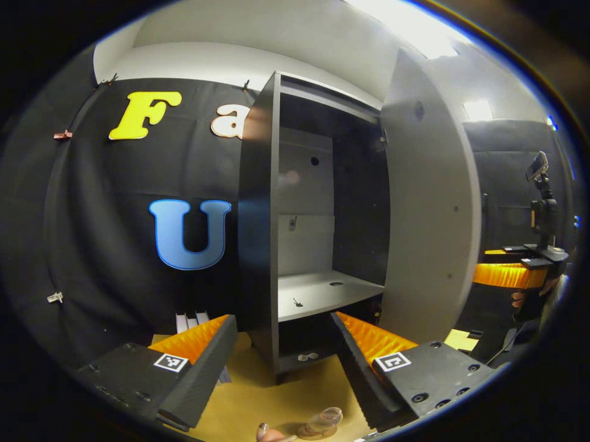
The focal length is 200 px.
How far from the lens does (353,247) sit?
649mm

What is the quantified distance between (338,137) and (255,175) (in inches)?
18.64

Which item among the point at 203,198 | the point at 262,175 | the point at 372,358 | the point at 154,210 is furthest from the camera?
the point at 203,198

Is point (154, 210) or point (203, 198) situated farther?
point (203, 198)

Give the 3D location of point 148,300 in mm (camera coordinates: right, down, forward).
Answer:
(-554, 347, 538)

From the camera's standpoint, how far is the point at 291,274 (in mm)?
687

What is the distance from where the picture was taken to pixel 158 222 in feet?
1.889

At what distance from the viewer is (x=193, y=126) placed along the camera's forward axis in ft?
2.099

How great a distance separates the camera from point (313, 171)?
70.8cm

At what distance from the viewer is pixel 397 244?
0.484 m

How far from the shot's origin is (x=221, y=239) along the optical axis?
702 millimetres

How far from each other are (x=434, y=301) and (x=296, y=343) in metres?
0.417

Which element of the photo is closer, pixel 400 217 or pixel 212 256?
pixel 400 217

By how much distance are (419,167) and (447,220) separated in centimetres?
16.6

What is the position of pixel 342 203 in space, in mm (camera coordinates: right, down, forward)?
(175, -74, 713)

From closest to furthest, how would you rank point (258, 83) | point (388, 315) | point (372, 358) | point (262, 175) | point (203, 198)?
point (372, 358), point (262, 175), point (388, 315), point (203, 198), point (258, 83)

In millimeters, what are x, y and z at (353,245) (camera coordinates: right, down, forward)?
(201, 96, 653)

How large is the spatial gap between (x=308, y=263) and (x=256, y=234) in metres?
0.364

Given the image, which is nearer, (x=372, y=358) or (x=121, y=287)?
(x=372, y=358)

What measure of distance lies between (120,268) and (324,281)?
2.441 ft

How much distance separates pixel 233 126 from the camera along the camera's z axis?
0.738m

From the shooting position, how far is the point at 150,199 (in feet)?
1.837

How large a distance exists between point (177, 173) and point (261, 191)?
0.457 meters
